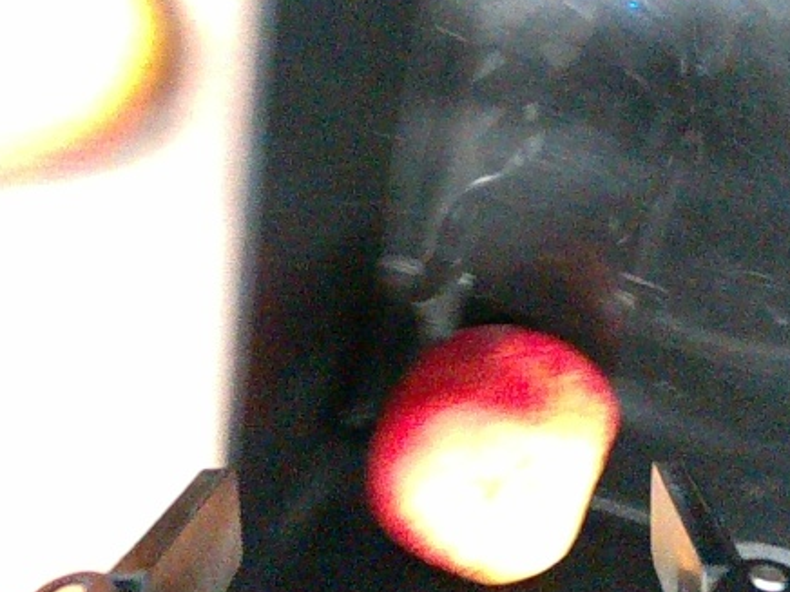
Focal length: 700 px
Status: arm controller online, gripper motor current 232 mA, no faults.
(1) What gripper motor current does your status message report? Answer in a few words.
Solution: 232 mA
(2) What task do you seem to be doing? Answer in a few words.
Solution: picking up a fruit
(3) What lateral and vertical jog brings the TCP onto the line toward the spot at column 87, row 100? Give it in millimetres.
Solution: Translate 107 mm left and 92 mm up.
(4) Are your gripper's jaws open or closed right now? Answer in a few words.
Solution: open
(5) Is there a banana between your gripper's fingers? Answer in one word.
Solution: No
